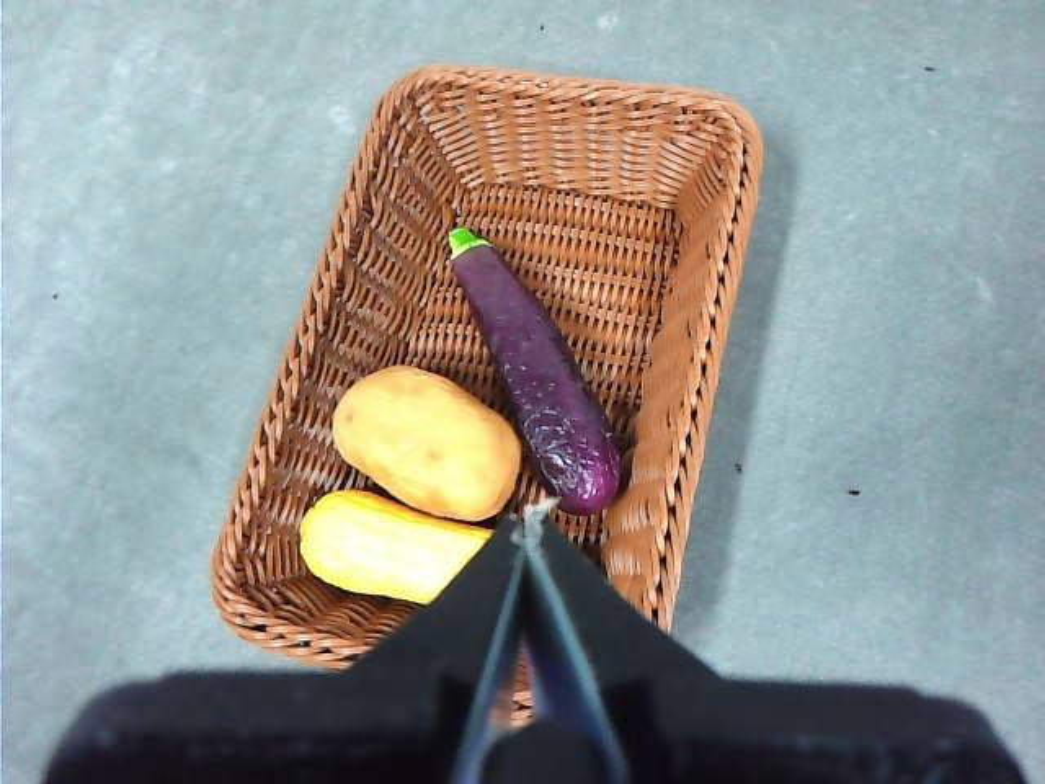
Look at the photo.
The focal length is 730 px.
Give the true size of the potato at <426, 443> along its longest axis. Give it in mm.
Around 86 millimetres
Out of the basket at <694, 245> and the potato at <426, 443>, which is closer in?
The potato
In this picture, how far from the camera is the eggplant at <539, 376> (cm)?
Around 33.2 centimetres
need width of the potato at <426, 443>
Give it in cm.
Around 5.6 centimetres
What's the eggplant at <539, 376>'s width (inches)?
Around 1.3 inches
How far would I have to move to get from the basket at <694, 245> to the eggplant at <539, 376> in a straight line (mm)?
Around 105 millimetres
